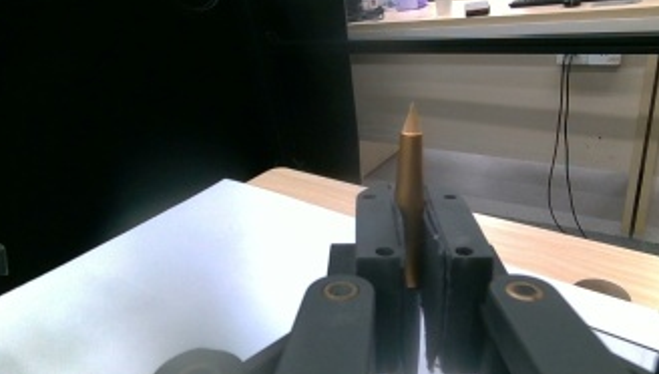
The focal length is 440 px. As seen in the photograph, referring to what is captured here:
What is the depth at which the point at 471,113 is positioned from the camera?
1.563 m

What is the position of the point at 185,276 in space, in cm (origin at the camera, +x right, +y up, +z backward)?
(-15.6, -9.8, -49.1)

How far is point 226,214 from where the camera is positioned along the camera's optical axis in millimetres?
609

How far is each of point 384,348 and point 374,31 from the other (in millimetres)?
1655

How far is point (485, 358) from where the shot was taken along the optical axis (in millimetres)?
73

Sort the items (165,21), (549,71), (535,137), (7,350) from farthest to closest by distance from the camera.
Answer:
(165,21), (535,137), (549,71), (7,350)

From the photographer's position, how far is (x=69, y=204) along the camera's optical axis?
53.58 inches

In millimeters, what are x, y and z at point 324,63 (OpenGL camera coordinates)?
(-13, 407, -1452)

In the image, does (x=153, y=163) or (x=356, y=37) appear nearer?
(x=356, y=37)

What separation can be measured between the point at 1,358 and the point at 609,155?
59.58 inches

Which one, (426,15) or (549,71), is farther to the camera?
(426,15)

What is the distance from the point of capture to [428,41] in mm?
1152

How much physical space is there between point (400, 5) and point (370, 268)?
208.6cm

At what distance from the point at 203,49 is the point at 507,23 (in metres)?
1.082

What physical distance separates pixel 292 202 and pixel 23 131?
3.362 feet

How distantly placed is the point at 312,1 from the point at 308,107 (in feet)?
1.194

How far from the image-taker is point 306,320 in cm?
6.3

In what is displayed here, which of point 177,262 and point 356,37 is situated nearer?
point 177,262

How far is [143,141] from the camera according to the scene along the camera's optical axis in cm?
153.6

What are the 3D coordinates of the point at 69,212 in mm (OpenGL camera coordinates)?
(-770, -76, -1363)

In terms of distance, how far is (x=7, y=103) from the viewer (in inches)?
47.75

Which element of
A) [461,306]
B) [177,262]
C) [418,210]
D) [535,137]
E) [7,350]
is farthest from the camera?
[535,137]

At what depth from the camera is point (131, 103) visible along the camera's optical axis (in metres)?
1.489
